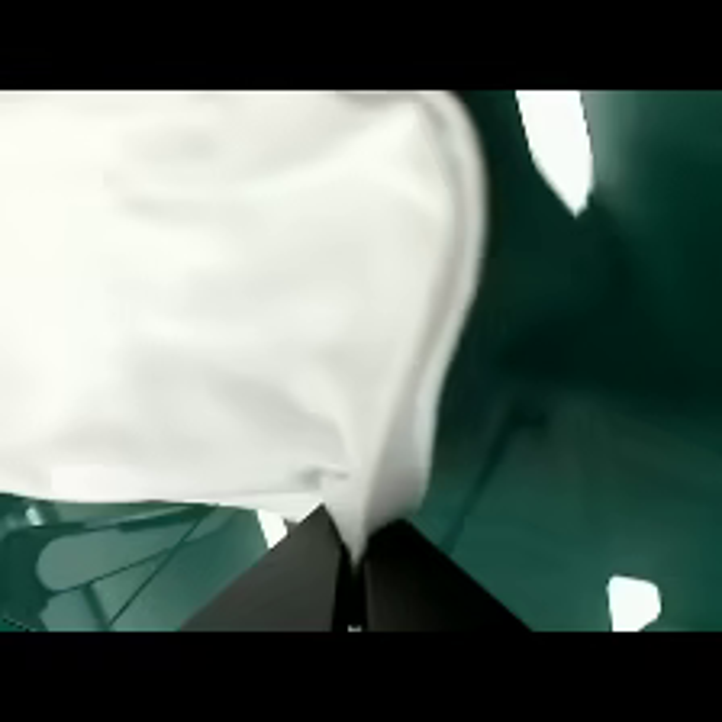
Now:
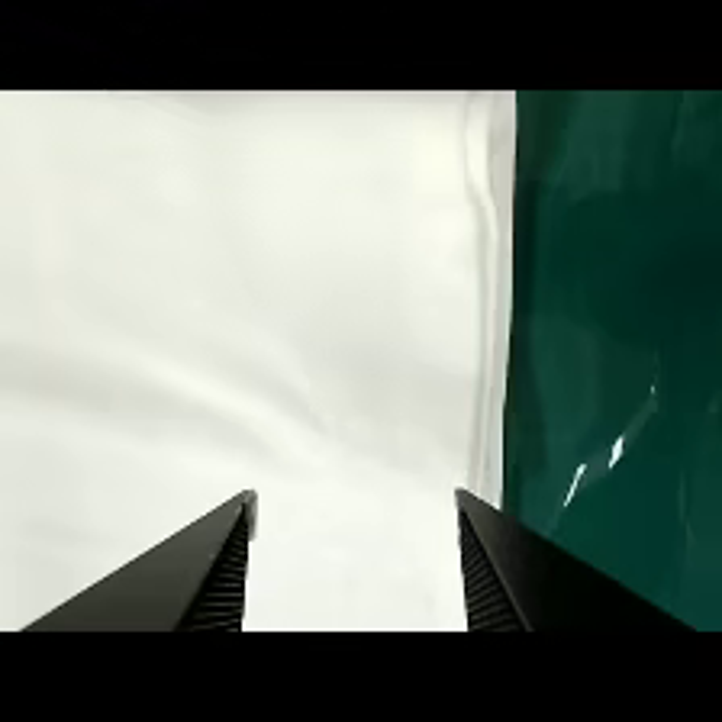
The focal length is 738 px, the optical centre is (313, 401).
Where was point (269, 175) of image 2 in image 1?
out of view
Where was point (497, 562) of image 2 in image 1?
on the gripper
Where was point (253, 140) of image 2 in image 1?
out of view
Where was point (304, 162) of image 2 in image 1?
out of view
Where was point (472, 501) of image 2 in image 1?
on the gripper
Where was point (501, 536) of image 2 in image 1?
on the gripper
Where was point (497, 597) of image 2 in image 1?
on the gripper
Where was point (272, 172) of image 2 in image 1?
out of view
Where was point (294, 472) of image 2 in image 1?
out of view
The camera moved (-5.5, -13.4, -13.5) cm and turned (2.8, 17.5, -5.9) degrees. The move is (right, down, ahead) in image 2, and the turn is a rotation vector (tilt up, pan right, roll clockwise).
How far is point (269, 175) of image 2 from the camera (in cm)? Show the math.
Same point in image 1: out of view, so can't triangulate
Depth ~ 23.3 cm
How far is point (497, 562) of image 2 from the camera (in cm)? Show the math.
Same point in image 1: it moves with the camera, so can't triangulate
Depth ~ 13.0 cm
